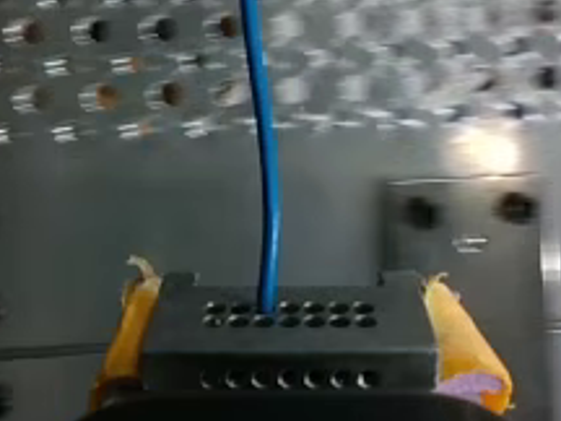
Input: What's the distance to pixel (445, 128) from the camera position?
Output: about 24.7 centimetres
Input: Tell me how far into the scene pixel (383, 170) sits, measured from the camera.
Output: about 24.7 centimetres
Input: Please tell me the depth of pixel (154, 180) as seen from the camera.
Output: about 24.3 centimetres
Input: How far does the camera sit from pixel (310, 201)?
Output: about 24.7 centimetres
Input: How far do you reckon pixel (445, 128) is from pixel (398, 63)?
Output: about 2.5 centimetres
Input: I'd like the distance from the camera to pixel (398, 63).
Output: about 24.3 centimetres
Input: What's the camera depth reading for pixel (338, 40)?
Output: about 24.1 centimetres
